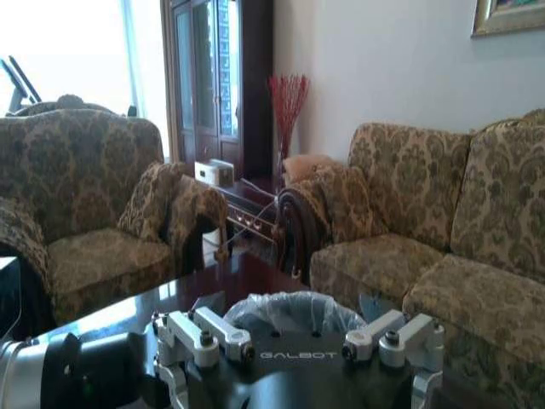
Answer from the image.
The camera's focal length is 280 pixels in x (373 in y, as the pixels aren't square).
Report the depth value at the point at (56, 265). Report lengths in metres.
Around 1.30 m.
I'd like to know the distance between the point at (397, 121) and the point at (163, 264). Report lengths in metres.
Around 1.78 m.
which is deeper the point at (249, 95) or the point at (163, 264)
The point at (249, 95).
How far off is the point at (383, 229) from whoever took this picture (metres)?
Around 1.78 m.
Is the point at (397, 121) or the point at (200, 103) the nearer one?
The point at (397, 121).
